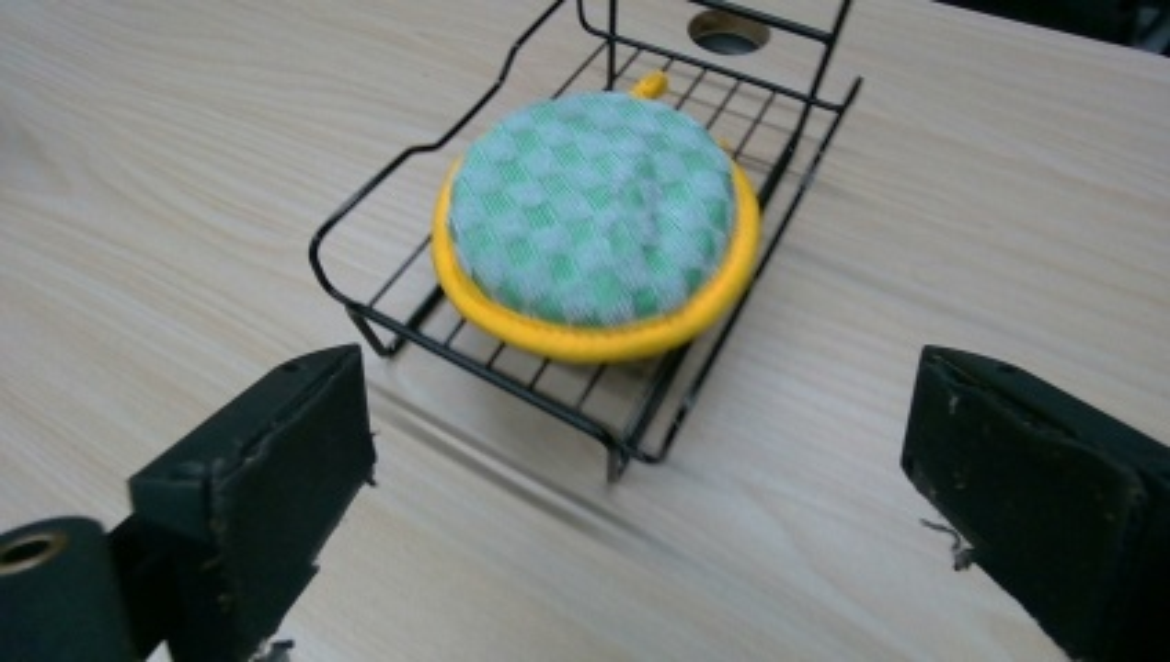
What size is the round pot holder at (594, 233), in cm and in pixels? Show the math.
Real size ≈ 11.8 cm
Edge pixels: (437, 265), (752, 193)
Size in pixels = √((752 − 437)² + (265 − 193)²) = 323 px
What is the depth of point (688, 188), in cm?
20.8
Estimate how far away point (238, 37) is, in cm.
37.5
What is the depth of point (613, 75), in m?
0.327
